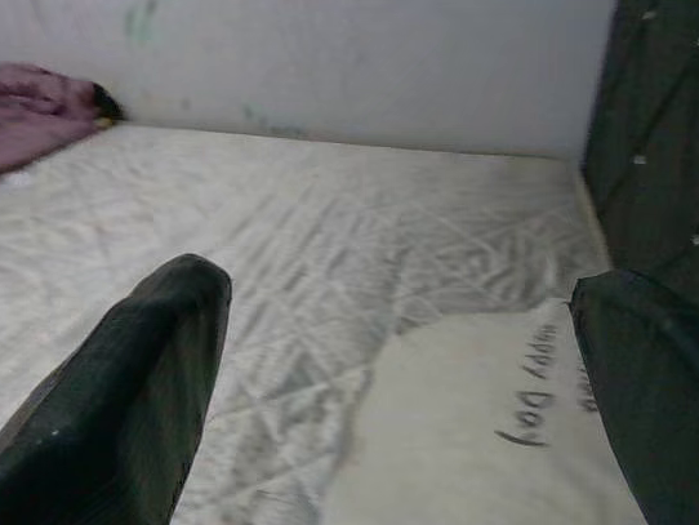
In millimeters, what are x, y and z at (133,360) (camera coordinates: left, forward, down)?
(26, 64, 12)

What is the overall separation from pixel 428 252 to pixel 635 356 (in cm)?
78.5

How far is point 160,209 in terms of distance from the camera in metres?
1.004

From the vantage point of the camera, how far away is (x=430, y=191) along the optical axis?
41.47 inches

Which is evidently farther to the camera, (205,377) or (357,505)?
(357,505)

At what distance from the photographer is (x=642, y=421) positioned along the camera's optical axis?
0.079 meters

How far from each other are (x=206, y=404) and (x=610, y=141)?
98.1 cm

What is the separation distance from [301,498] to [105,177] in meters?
0.908

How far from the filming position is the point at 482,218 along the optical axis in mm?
948

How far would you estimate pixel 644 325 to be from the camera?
7.8 cm

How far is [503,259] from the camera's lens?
2.748 feet

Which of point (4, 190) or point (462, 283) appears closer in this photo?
point (462, 283)

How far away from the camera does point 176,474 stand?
7.9 centimetres

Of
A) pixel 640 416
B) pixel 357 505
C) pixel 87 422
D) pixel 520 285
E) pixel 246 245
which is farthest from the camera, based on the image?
pixel 246 245

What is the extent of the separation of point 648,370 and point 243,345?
630 mm

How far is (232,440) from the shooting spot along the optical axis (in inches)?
21.66

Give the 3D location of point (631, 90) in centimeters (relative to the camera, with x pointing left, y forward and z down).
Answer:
(-44.9, 82.7, -27.3)

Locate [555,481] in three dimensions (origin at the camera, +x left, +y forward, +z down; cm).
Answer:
(-12.4, 31.5, 13.3)

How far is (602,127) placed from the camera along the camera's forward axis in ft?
3.214

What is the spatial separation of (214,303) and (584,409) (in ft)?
1.113

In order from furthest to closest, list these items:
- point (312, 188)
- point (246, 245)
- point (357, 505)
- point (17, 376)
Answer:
point (312, 188)
point (246, 245)
point (17, 376)
point (357, 505)

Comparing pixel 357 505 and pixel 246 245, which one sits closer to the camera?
pixel 357 505

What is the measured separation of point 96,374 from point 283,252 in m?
0.811
